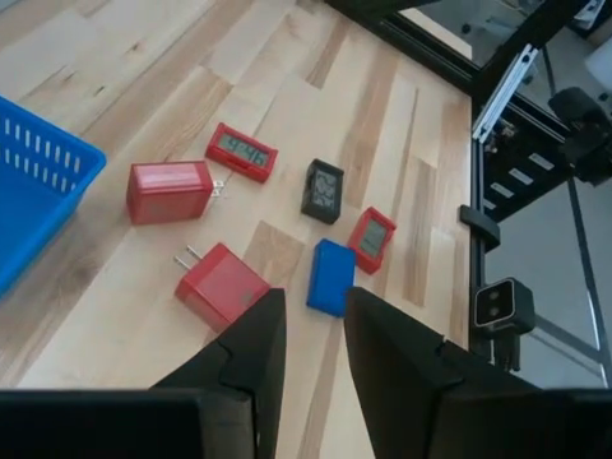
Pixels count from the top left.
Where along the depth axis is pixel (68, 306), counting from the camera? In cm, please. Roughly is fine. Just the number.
26
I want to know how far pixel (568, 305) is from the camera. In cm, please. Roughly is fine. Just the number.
222
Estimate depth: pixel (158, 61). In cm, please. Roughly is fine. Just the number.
42
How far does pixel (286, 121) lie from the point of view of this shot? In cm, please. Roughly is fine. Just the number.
46
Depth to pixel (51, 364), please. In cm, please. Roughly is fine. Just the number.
24
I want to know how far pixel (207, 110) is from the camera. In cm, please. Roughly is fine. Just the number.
41
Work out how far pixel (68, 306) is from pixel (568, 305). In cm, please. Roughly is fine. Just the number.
250
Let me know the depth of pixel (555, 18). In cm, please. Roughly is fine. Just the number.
60
